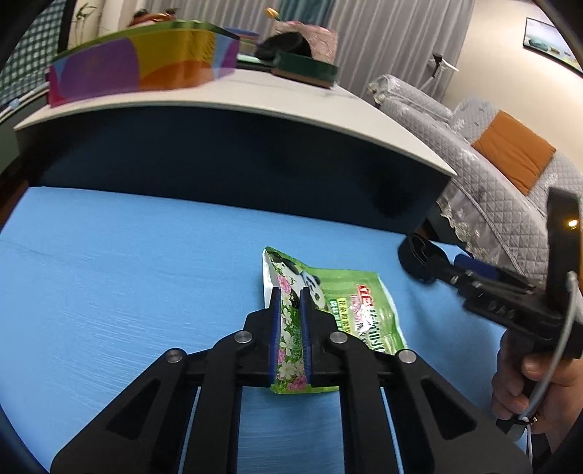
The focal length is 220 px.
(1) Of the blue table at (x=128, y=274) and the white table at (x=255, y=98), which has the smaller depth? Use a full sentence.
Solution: For the blue table at (x=128, y=274) versus the white table at (x=255, y=98), closer to the camera is the blue table.
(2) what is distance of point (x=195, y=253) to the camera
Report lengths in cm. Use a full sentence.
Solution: The distance between the lens and point (x=195, y=253) is 16.5 cm.
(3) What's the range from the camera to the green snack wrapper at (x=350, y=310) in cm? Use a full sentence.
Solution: From the look of it, the green snack wrapper at (x=350, y=310) is 15.7 cm from the camera.
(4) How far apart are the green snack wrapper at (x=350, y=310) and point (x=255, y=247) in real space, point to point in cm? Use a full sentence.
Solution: The estimated distance from point (x=255, y=247) to the green snack wrapper at (x=350, y=310) is 9.1 cm.
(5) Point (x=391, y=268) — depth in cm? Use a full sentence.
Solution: Looking through the camera, point (x=391, y=268) is about 21.0 cm away.
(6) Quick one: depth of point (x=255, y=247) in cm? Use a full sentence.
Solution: The distance between the lens and point (x=255, y=247) is 18.5 cm.
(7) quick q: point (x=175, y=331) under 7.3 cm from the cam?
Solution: No
